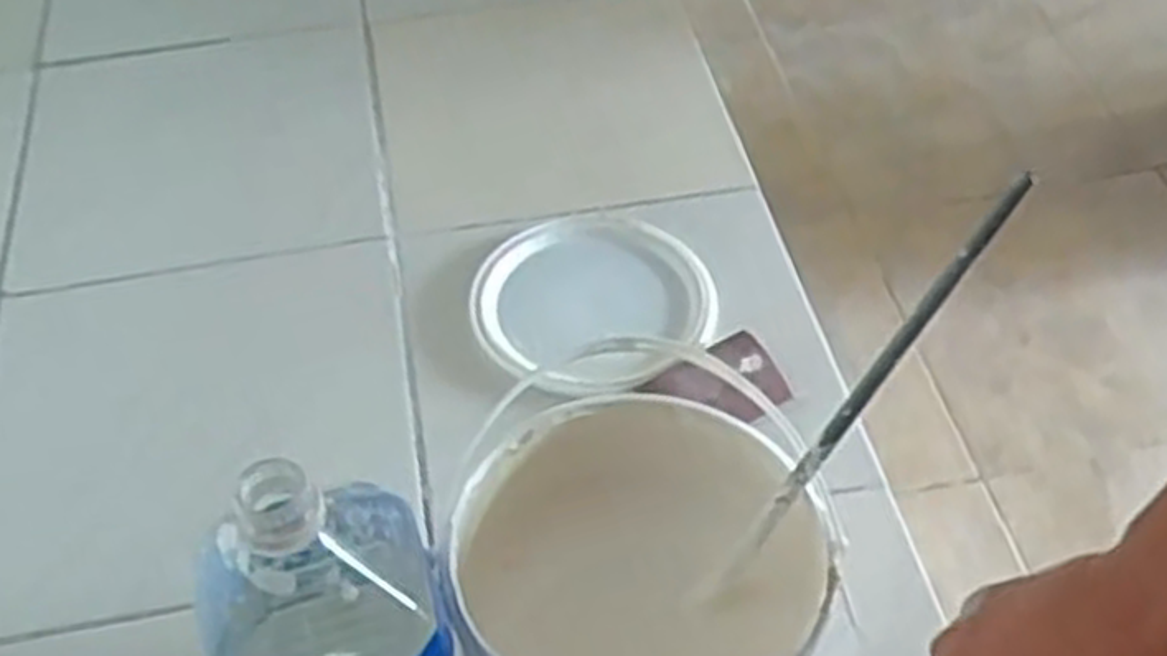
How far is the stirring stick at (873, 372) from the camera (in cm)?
55.3
